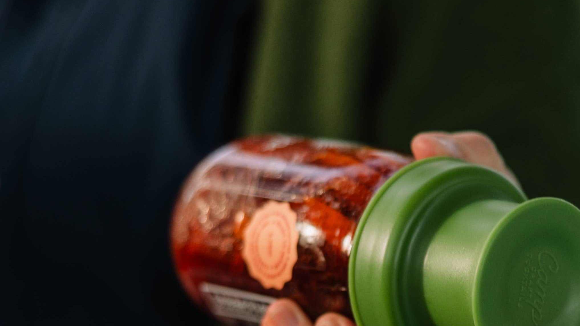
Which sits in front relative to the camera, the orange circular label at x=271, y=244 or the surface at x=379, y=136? the orange circular label at x=271, y=244
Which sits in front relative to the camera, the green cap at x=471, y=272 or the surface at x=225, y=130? the green cap at x=471, y=272
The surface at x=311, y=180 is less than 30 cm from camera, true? no
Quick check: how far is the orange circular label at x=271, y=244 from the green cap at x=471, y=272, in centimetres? 10.1 cm
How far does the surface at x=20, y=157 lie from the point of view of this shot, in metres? 0.715 m
